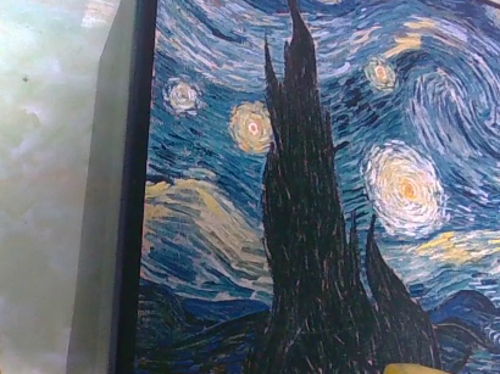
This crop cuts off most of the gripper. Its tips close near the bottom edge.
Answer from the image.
**Question:** Is the painted box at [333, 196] within 0.83 in of the gripper's line of approach?
**Answer:** Nope

**Question:** Along the tool's pointing axis, how far past the tip is the painted box in inches? Digits only.
**Answer:** 2.1

